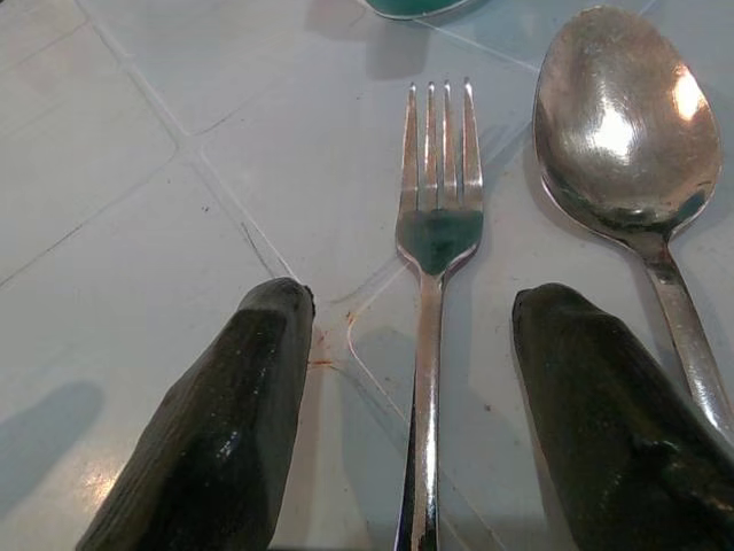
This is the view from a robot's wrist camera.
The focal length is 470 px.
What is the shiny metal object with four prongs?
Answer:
It is a fork.
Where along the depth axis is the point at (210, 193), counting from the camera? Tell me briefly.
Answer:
Approximately 15.1 centimeters.
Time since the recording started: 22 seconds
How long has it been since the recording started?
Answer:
22 seconds
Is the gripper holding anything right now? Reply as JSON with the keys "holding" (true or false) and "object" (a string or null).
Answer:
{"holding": false, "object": null}
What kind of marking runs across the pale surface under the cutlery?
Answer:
Thin lines cross the pale surface, making it look tiled.
